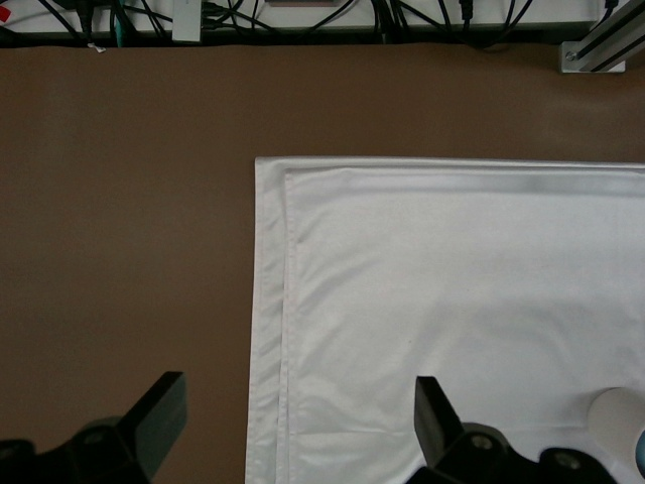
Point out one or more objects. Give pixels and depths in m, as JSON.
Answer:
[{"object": "mug", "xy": [617, 411], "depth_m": 0.469}, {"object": "cloth", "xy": [454, 262], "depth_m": 0.518}]

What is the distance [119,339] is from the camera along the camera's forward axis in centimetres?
53.3

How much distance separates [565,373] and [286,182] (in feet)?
1.474

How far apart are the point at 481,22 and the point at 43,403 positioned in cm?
79.4

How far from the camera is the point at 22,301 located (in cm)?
53.7

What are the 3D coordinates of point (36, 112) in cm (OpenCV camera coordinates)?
(-40.2, -18.7, 53.9)

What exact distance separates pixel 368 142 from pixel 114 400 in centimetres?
49.4

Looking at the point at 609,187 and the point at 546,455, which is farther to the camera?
the point at 609,187

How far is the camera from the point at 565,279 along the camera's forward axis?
514 millimetres

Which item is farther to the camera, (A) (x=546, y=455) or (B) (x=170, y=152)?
(B) (x=170, y=152)

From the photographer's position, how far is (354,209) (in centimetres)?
52.1

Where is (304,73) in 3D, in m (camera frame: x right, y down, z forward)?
(-0.028, -0.236, 0.530)

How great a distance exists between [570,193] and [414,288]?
24.3cm

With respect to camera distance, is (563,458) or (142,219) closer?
(563,458)

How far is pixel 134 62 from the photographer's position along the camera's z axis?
1.761ft

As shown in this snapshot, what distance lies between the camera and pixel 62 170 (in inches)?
21.15

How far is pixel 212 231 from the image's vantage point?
530 mm

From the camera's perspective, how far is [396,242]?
1.706 ft
